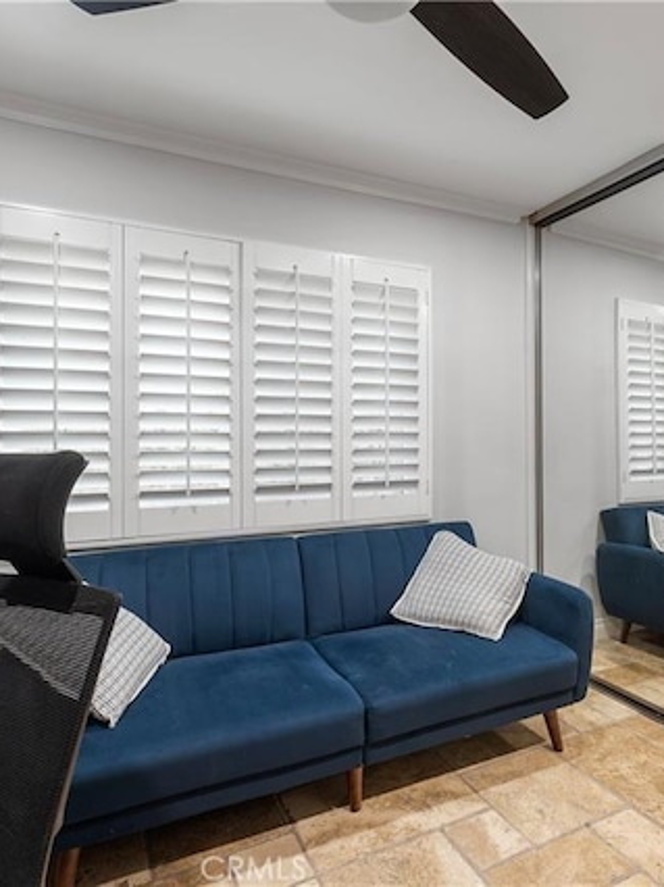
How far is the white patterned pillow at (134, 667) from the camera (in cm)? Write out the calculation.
Endpoints: (144, 620), (109, 727)
Real size ≈ 37.5 cm
Size in the image = √((144 − 109)² + (727 − 620)²) = 113 px
Focal length ≈ 580 px
Depth = focal length × real size / size in the image = 580 × 37.5 / 113 = 192.5 cm
